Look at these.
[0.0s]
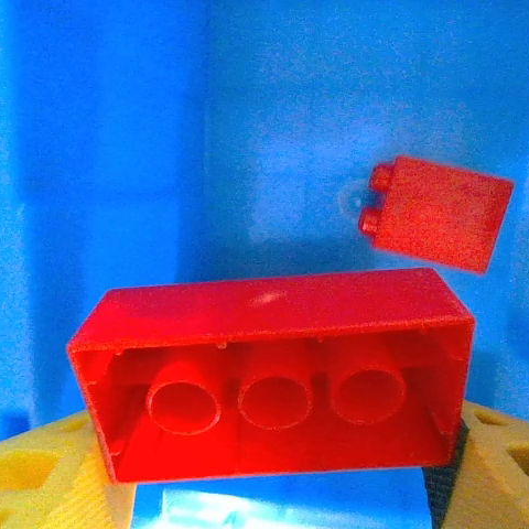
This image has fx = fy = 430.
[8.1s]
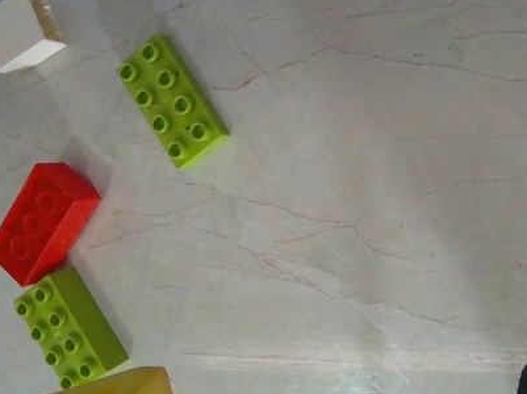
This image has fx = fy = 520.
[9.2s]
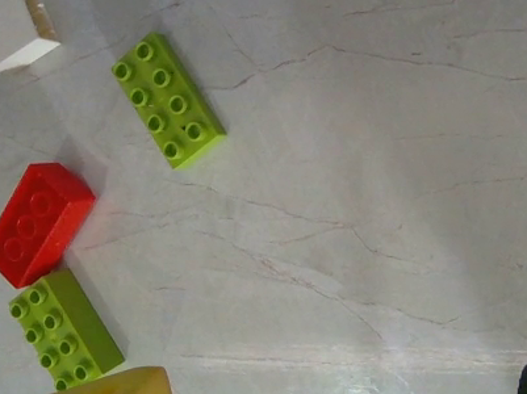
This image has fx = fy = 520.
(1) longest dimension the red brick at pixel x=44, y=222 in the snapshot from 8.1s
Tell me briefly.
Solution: 3 in or so.
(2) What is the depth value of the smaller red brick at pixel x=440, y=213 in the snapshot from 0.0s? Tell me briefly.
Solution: 6 in or so.
